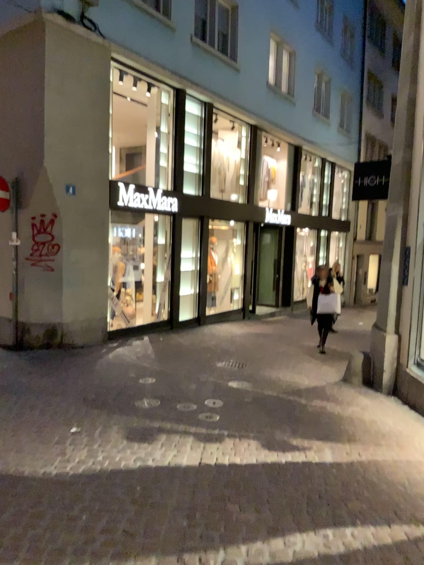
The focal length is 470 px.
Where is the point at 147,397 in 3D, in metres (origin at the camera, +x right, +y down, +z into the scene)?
(-0.67, 1.28, 4.97)

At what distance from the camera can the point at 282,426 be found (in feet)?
14.0

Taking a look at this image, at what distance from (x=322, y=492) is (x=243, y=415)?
1.56 metres

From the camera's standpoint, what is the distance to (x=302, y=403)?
4941 mm

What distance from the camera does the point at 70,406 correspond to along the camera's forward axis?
455 centimetres

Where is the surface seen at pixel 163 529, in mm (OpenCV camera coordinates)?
(-256, 1360, 2525)

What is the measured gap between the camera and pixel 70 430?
12.9 ft

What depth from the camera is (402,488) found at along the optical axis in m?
3.12

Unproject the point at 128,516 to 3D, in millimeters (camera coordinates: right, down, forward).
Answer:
(-467, 1351, 2646)

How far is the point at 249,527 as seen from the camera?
2.59m

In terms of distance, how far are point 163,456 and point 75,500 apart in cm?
84

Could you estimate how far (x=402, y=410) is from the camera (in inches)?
191

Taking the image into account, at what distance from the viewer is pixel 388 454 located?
3.66m

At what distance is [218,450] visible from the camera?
366cm
